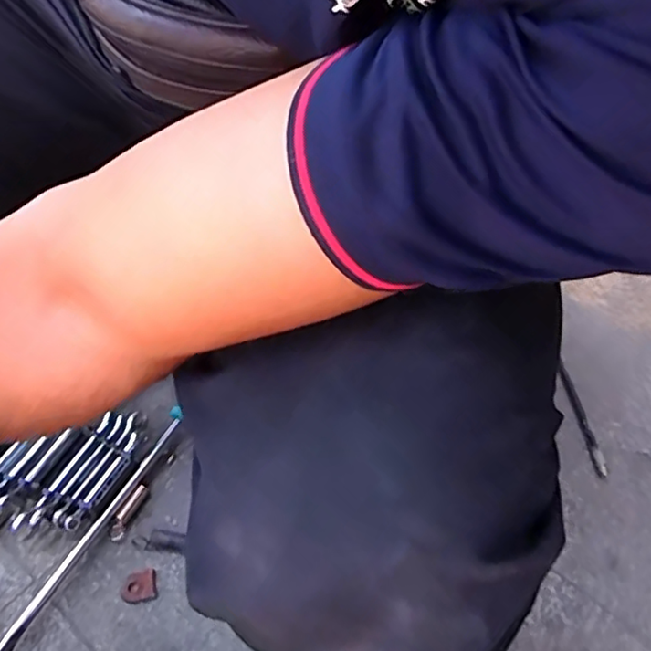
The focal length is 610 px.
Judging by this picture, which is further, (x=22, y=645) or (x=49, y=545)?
(x=49, y=545)

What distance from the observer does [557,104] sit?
14.7 centimetres

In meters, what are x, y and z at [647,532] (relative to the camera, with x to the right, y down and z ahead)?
(0.296, 0.191, 0.557)

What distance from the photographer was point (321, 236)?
0.607ft

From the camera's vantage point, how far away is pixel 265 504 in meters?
0.195

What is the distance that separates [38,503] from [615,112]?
1.835ft

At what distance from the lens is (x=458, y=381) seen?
211mm

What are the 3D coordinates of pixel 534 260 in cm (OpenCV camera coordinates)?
(6.2, -1.9, 18.3)

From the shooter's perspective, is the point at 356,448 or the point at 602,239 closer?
the point at 602,239

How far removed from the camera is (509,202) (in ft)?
0.546

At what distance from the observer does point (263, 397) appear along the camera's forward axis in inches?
8.40

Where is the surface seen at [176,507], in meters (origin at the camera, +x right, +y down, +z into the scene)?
(-0.140, 0.171, 0.566)

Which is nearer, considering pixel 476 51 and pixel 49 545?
pixel 476 51

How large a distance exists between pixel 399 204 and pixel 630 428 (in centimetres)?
56.0

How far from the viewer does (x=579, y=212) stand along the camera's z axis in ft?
0.527

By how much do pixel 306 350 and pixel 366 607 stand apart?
8.7 cm

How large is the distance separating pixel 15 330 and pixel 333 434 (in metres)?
0.143

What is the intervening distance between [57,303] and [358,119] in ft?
0.485

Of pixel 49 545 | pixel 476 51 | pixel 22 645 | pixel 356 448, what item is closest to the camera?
pixel 476 51

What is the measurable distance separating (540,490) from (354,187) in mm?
131

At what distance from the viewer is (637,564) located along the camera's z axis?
0.542 m

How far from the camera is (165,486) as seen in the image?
579 millimetres

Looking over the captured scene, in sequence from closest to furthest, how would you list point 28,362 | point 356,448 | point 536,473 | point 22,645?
point 356,448 < point 536,473 < point 28,362 < point 22,645
